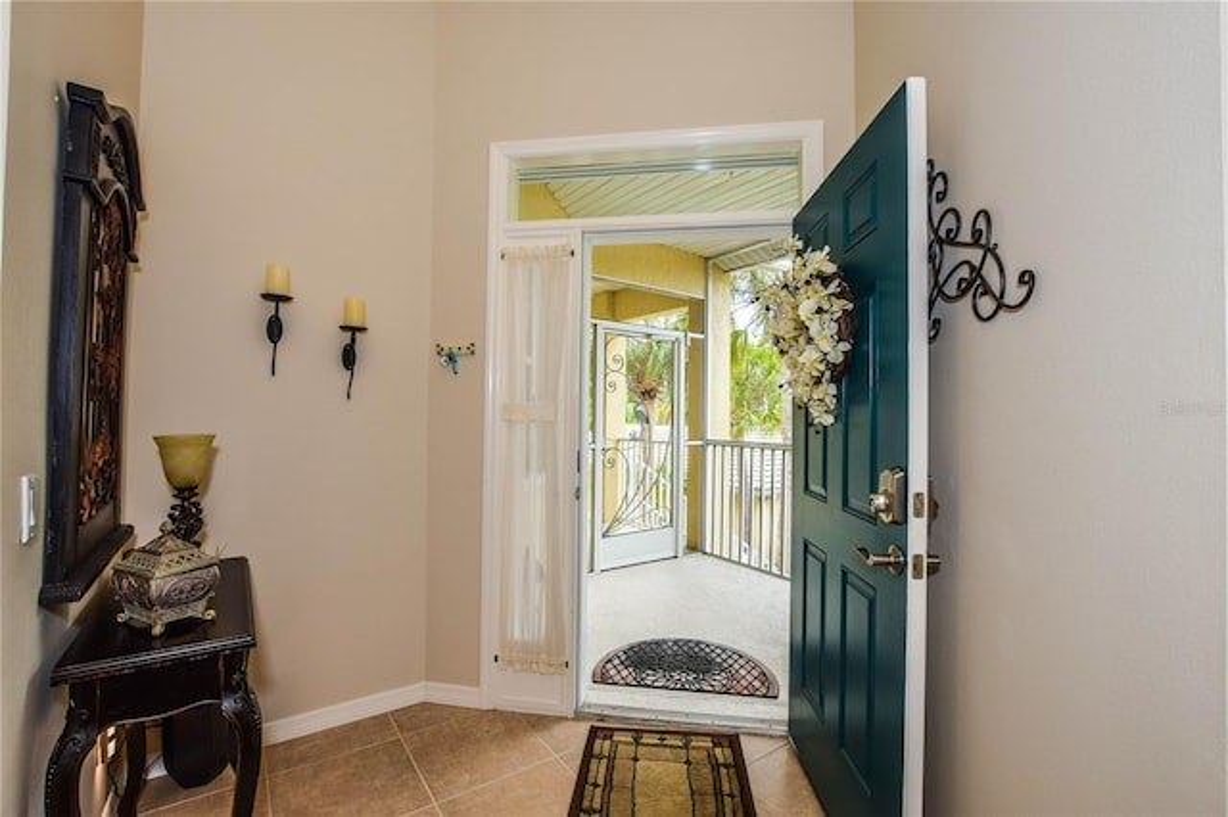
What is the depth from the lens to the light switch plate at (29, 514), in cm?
110.1
